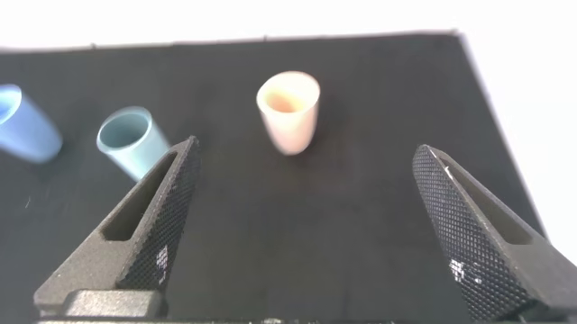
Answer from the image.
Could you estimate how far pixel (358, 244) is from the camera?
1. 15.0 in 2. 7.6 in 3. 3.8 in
1. 15.0 in
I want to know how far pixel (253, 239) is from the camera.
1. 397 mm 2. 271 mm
1. 397 mm
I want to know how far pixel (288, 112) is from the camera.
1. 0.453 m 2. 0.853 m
1. 0.453 m
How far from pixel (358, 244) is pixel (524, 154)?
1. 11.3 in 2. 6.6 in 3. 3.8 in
1. 11.3 in
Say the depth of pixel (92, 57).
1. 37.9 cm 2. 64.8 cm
2. 64.8 cm
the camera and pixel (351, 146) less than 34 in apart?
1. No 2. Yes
2. Yes
